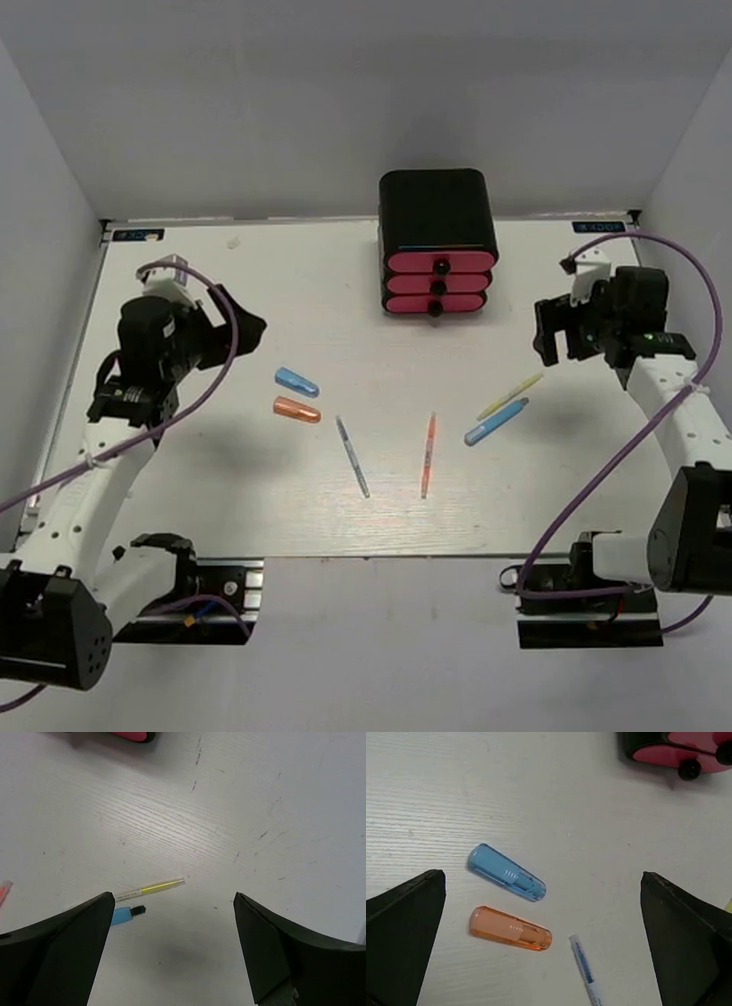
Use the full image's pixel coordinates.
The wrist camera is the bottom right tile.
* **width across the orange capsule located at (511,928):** 2.7 centimeters
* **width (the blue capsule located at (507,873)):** 2.8 centimeters
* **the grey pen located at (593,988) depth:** 37.5 centimeters
